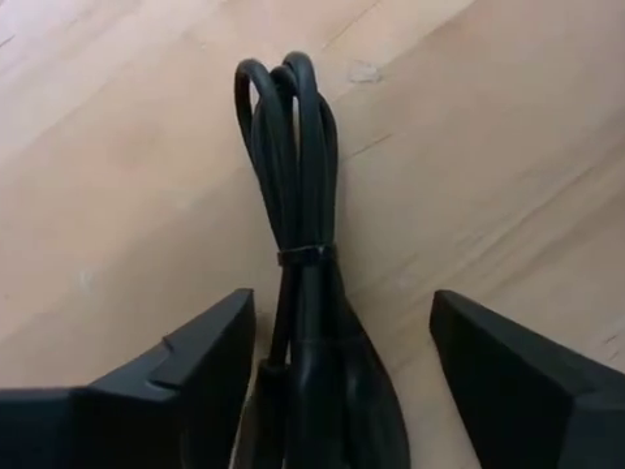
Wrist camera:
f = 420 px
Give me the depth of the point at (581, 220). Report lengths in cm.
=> Looks like 10.5 cm.
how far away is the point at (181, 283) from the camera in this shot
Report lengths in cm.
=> Around 11.4 cm.
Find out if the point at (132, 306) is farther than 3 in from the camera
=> Yep
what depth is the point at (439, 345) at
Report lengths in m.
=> Approximately 0.101 m.
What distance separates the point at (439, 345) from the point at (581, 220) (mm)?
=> I get 48 mm.
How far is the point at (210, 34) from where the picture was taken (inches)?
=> 4.7 in.
